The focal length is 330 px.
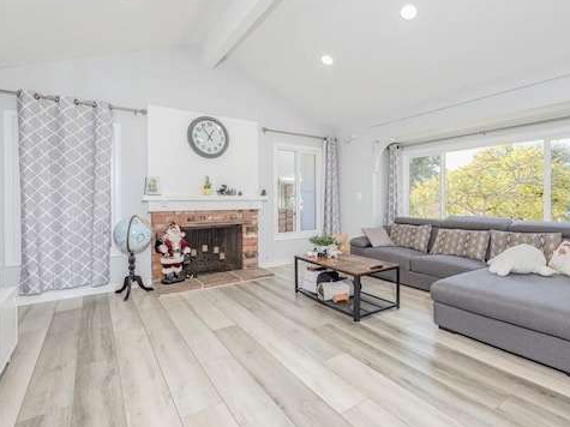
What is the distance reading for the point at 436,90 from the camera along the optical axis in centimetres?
396

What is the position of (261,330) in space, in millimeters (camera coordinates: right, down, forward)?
(-197, 1002, 2873)

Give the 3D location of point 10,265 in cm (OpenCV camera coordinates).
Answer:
(-290, 55, 367)

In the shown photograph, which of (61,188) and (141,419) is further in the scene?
(61,188)

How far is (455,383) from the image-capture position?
1998 mm

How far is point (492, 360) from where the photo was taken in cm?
226

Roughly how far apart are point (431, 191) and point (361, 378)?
3.99 metres

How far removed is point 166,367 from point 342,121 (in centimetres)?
466

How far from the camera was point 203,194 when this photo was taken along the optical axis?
4.66 m

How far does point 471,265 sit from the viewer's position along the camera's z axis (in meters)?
3.54

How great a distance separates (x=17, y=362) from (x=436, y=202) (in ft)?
17.4

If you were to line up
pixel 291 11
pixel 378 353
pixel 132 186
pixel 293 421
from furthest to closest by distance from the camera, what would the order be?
pixel 132 186, pixel 291 11, pixel 378 353, pixel 293 421

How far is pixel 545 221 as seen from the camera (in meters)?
3.86

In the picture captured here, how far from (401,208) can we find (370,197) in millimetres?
594

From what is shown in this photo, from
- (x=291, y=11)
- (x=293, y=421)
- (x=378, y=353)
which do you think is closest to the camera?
(x=293, y=421)

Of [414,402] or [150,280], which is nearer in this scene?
[414,402]

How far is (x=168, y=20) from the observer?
11.7 feet

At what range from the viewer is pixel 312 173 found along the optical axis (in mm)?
5908

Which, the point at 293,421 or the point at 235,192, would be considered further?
the point at 235,192

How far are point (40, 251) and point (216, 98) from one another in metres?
2.90

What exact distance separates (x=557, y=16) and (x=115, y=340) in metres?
4.49

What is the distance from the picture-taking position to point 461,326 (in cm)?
262

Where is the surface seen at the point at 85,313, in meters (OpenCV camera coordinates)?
(-1.95, 0.98, 3.39)
